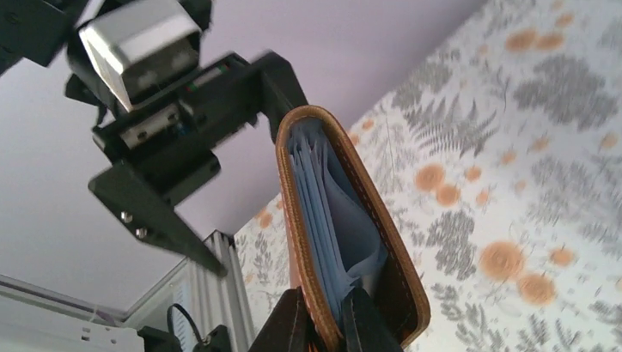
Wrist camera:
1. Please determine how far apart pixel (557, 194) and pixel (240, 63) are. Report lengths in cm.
33.7 centimetres.
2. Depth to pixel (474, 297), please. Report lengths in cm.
36.4 centimetres.
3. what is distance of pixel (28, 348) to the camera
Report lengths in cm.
33.2 centimetres.
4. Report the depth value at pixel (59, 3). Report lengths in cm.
21.6 centimetres.
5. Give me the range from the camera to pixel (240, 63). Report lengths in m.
0.230 metres.
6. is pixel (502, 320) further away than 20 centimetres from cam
Yep.
